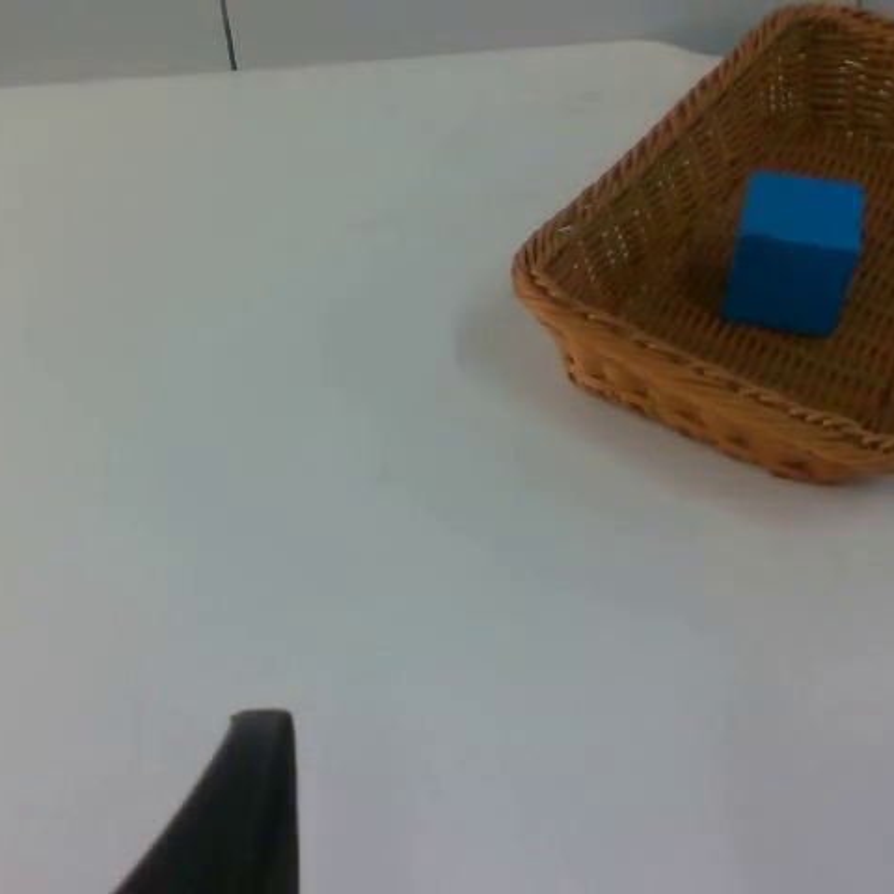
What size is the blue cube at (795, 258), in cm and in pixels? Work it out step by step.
Real size: about 6.9 cm
Opposite edges: (782, 328), (811, 178)
Size in pixels = sqrt((811 - 782)^2 + (328 - 178)^2) = 153 px
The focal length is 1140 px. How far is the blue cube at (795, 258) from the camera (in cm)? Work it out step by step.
Depth = focal length * real size / size in pixels = 1140 * 6.9 / 153 = 51.4 cm
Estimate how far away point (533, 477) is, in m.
0.514
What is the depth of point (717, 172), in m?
0.604
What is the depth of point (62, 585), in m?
0.492
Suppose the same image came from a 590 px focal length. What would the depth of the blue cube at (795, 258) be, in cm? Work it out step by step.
Depth = focal length * real size / size in pixels = 590 * 6.9 / 153 = 26.6 cm
